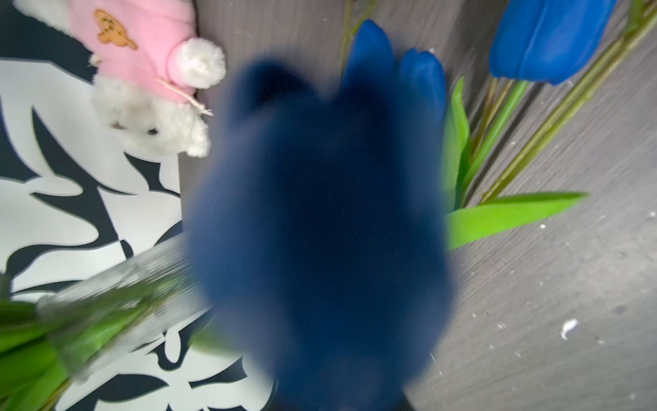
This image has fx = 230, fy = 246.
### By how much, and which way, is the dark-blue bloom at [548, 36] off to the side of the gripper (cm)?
7 centimeters to the right.

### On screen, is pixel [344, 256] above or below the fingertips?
Above.

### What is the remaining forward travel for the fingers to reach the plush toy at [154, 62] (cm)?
23 centimeters.

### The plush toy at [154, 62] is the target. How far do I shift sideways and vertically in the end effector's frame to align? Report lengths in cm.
20 centimeters to the left; 10 centimeters up.

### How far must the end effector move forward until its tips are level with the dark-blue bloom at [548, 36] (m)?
0.03 meters.

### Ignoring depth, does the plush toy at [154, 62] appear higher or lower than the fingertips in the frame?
Higher.

